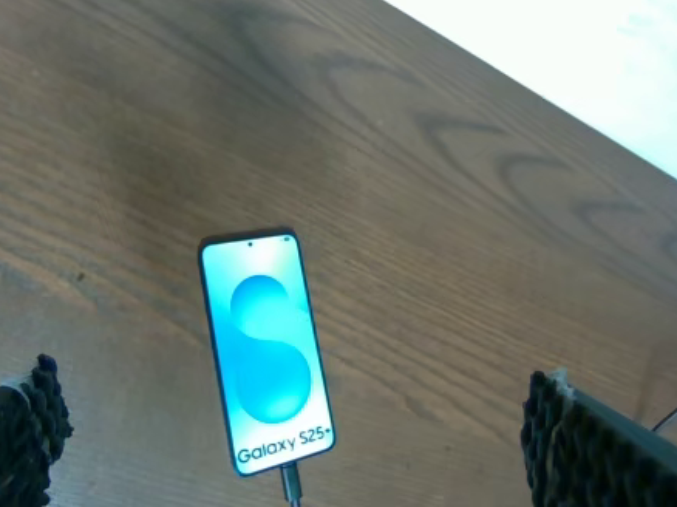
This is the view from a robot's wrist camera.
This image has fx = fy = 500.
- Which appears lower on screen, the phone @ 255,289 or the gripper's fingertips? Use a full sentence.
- The gripper's fingertips are lower in the photo.
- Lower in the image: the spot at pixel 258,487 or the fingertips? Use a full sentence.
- The spot at pixel 258,487 is lower in the image.
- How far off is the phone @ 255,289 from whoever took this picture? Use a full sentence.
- From where the picture was taken, the phone @ 255,289 is about 35.5cm away.
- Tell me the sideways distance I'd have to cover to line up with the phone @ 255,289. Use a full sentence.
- Lining my fingers up with the phone @ 255,289 takes a sideways move of 3.1cm to the left.
